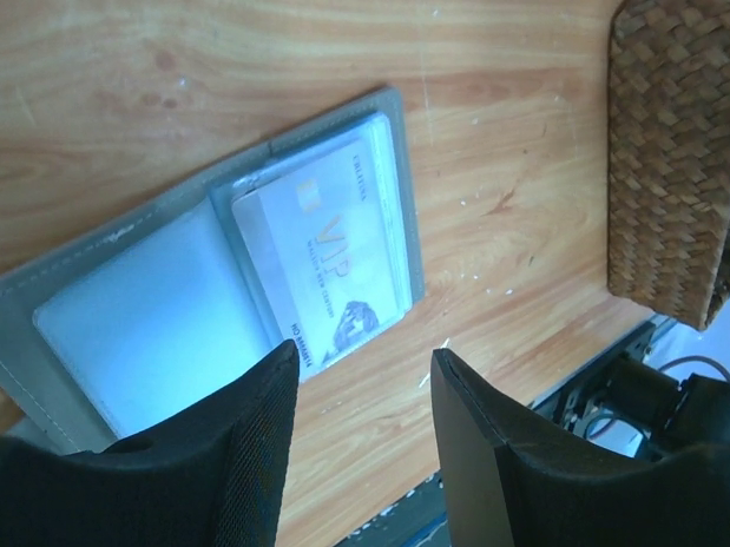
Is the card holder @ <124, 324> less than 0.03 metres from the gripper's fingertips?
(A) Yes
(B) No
(B) No

